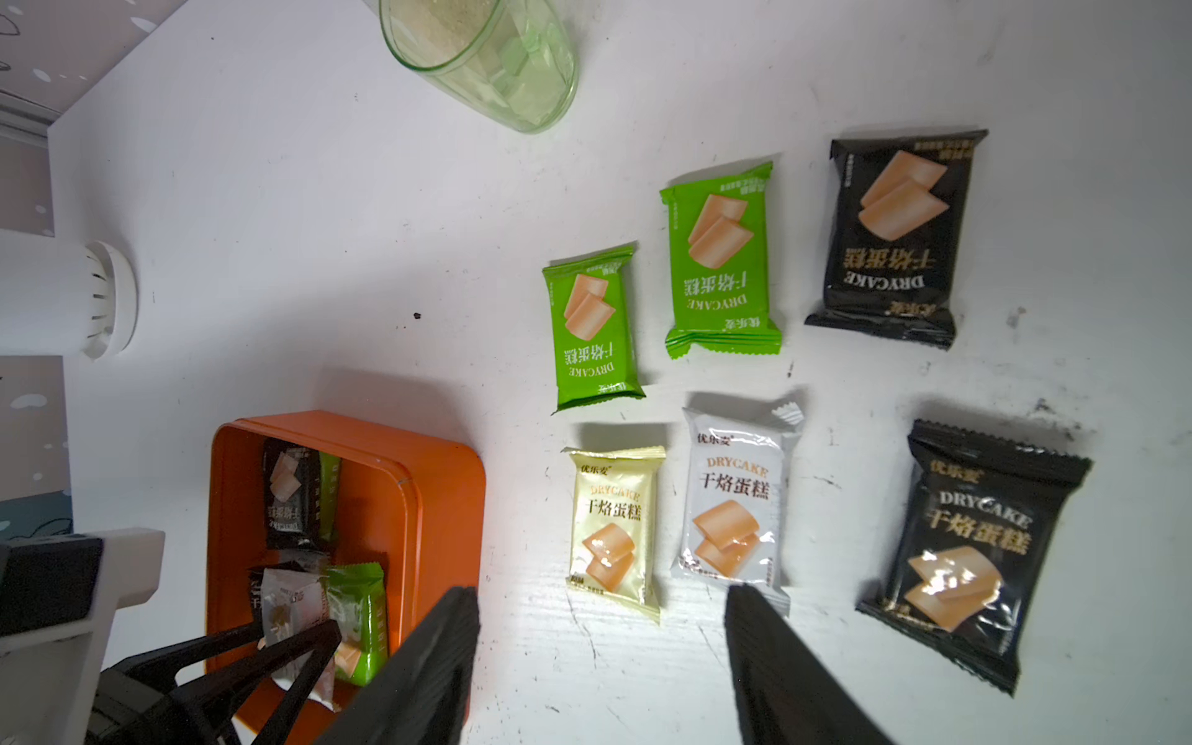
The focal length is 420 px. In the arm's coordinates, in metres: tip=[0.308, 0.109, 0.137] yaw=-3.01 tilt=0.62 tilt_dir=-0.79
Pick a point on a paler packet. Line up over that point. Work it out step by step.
Paler packet: at (614, 477)
Going straight down, the gripper lands at: (691, 488)
Error right in the picture ≈ -0.039 m
Error up in the picture ≈ 0.001 m
Picture right, in the arm's axes = (cos(yaw), sin(yaw)) = (cos(-3.01), sin(-3.01)) = (-0.991, -0.131)
Picture up, in the arm's axes = (-sin(yaw), cos(yaw)) = (0.131, -0.991)
Move = error right · picture right + error up · picture up = -0.039 · (-0.991, -0.131) + 0.001 · (0.131, -0.991) = (0.039, 0.004) m
Target = tip + move = (0.308, 0.109) + (0.039, 0.004) = (0.347, 0.113) m
Length of the move = √(0.039² + 0.004²) = 0.039 m
Lined up already (within 0.02 m)? 0.039 ≥ 0.02, so no
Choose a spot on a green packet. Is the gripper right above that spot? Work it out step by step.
Green packet: at (717, 208)
Going straight down, the gripper lands at: (691, 488)
Error right in the picture ≈ 0.011 m
Error up in the picture ≈ 0.124 m
Picture right, in the arm's axes = (cos(yaw), sin(yaw)) = (cos(-3.01), sin(-3.01)) = (-0.991, -0.131)
Picture up, in the arm's axes = (-sin(yaw), cos(yaw)) = (0.131, -0.991)
Move = error right · picture right + error up · picture up = 0.011 · (-0.991, -0.131) + 0.124 · (0.131, -0.991) = (0.005, -0.124) m
Target = tip + move = (0.308, 0.109) + (0.005, -0.124) = (0.313, -0.015) m
Length of the move = √(0.005² + (-0.124)²) = 0.124 m
Lined up (within 0.02 m)? 0.124 ≥ 0.02, so no
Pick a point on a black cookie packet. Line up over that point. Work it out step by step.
Black cookie packet: at (991, 487)
Going straight down, the gripper lands at: (691, 488)
Error right in the picture ≈ 0.111 m
Error up in the picture ≈ 0.011 m
Picture right, in the arm's axes = (cos(yaw), sin(yaw)) = (cos(-3.01), sin(-3.01)) = (-0.991, -0.131)
Picture up, in the arm's axes = (-sin(yaw), cos(yaw)) = (0.131, -0.991)
Move = error right · picture right + error up · picture up = 0.111 · (-0.991, -0.131) + 0.011 · (0.131, -0.991) = (-0.109, -0.025) m
Target = tip + move = (0.308, 0.109) + (-0.109, -0.025) = (0.199, 0.084) m
Length of the move = √((-0.109)² + (-0.025)²) = 0.112 m
Lined up already (within 0.02 m)? 0.112 ≥ 0.02, so no
